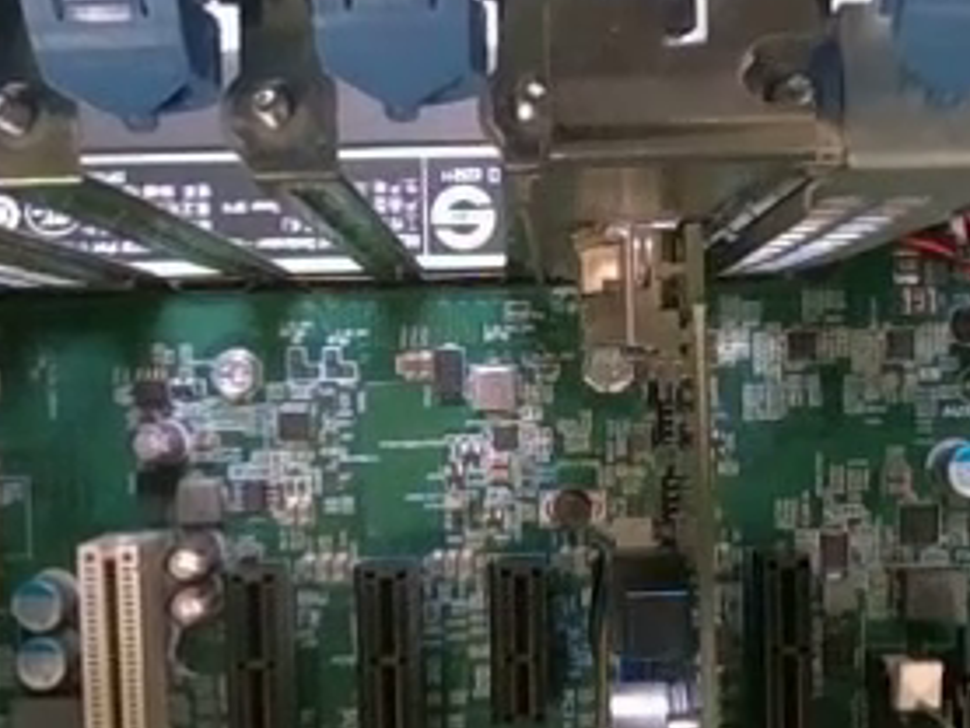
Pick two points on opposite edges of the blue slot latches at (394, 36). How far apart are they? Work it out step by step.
Actual span ≈ 1.2 cm
Endpoints: (319, 40), (484, 33)
Span in pixels = √((484 - 319)² + (40 - 33)²) = 165 px
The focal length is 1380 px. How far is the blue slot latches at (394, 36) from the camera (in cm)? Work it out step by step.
Depth = focal length · actual span / span in pixels = 1380 · 1.2 / 165 = 10.0 cm
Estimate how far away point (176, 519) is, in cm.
21.9
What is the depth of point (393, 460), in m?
0.219
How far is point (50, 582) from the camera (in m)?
0.214
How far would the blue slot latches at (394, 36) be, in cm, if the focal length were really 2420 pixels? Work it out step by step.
Depth = focal length · actual span / span in pixels = 2420 · 1.2 / 165 = 17.6 cm
